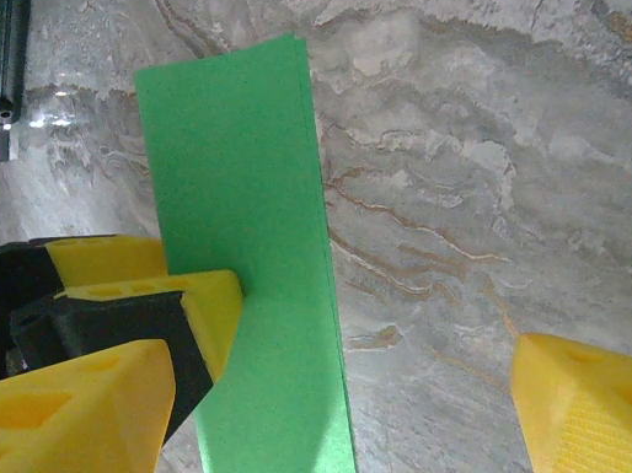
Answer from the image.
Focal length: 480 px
Prompt: Tell me how far into the scene the paper seen at (244, 252) sits, measured from the camera. I need it in cm.
Response: 19 cm

Prompt: How far left or right should I steer the arm to line up with the paper seen at (244, 252)? I need it in cm.
Response: Left: 4 cm

